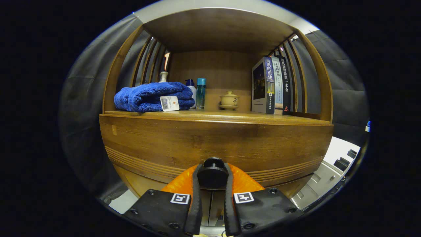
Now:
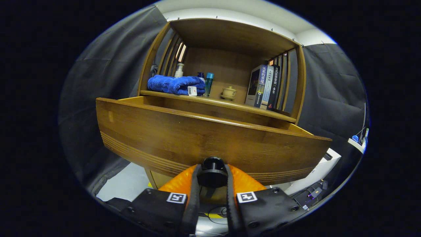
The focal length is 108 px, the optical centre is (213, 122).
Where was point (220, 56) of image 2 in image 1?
[210, 58]
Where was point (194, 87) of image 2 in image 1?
[174, 97]
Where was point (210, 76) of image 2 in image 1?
[201, 82]
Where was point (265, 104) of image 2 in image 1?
[280, 108]
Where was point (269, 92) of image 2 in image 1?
[282, 90]
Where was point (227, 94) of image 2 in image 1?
[227, 102]
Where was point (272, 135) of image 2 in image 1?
moved
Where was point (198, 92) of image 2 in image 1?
[182, 104]
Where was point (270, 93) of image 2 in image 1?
[283, 92]
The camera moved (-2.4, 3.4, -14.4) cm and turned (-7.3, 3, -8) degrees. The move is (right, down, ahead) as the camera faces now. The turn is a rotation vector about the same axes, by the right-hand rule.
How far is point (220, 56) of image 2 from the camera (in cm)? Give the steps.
In image 1: (210, 58)
Lens distortion: too large to triangulate
Depth by eye ~ 56.1 cm
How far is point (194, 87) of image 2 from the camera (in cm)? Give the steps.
In image 1: (174, 97)
Lens distortion: too large to triangulate
Depth by eye ~ 35.2 cm
